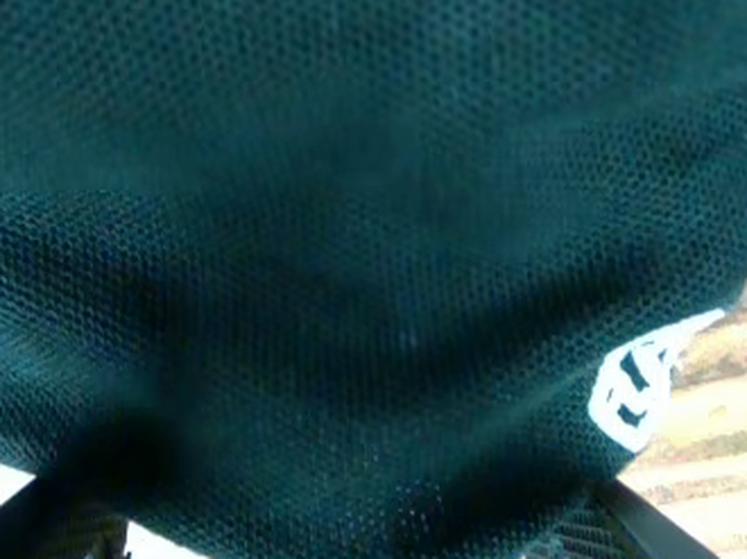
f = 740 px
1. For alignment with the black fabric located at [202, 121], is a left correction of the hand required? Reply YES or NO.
YES
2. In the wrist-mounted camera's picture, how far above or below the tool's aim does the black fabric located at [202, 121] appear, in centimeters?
Estimate: 4.9 cm up.
